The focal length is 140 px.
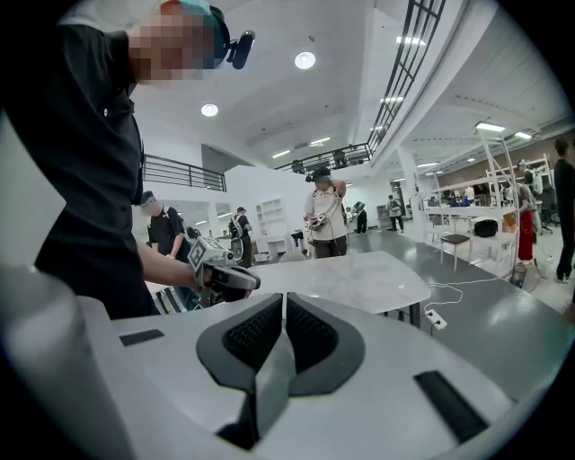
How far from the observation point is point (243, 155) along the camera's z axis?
20.828ft

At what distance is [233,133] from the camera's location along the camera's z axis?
5322 mm

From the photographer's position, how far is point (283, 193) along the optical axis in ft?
13.900

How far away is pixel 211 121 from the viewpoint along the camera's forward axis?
420.7 cm

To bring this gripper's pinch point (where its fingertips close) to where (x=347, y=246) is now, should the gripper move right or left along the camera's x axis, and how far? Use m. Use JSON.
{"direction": "right", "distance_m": 0.711}

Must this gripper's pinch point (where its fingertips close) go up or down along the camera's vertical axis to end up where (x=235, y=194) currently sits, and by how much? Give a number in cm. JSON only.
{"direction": "up", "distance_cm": 134.2}

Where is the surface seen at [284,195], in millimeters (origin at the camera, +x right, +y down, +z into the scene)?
(-122, -1049, 4236)

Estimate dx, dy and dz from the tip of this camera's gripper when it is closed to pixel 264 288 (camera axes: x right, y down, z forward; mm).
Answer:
(-131, 301, 646)

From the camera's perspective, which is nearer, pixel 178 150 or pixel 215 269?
pixel 215 269

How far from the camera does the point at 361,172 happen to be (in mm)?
4922

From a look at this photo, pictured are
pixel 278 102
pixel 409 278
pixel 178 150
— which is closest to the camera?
pixel 409 278

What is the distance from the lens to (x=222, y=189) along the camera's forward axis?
518.3 centimetres

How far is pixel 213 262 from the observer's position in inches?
11.19

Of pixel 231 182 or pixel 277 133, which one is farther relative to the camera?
pixel 277 133

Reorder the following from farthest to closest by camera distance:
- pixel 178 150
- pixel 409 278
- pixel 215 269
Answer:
pixel 178 150, pixel 409 278, pixel 215 269

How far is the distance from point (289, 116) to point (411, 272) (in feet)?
22.607

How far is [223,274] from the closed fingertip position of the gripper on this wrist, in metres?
0.213

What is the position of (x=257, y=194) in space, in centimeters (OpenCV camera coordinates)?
(-104.6, -115.5, 448.3)

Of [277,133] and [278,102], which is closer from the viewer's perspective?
[278,102]

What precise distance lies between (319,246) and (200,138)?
5.881 meters

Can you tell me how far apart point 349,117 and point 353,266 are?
7398mm

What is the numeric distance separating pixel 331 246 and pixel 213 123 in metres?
6.418

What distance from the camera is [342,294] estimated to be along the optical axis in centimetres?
52.6

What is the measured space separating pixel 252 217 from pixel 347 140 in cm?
717.5

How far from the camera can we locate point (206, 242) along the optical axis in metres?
0.309

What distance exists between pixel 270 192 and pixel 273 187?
19.6cm

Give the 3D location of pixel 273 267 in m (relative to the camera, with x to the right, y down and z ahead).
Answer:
(-0.126, 0.336, 1.146)
